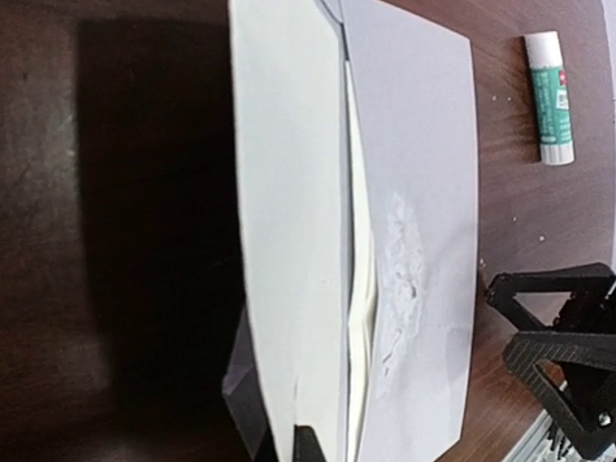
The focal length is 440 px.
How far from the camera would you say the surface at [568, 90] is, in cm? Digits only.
32.6

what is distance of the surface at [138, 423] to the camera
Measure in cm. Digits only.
10.4

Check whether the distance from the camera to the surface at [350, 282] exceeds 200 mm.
No

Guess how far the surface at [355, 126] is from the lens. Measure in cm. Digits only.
14.5

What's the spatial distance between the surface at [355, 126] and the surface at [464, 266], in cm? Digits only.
10.2

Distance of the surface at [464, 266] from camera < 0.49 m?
Yes

